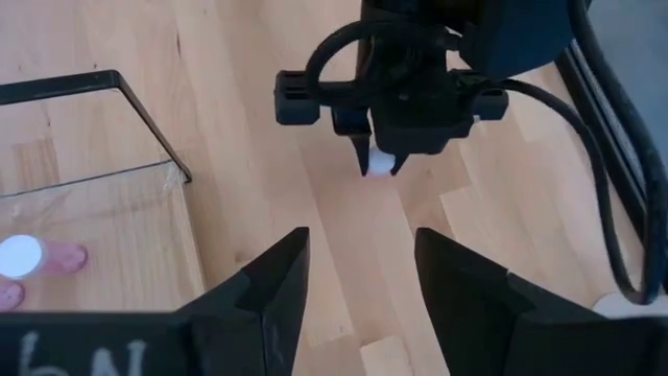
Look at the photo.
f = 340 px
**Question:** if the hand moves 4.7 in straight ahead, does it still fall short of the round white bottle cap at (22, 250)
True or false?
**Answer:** false

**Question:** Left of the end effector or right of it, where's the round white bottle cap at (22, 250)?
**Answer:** left

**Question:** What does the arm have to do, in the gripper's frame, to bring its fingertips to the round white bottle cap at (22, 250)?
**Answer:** 8.5 in left, 2.4 in down, 3.7 in forward

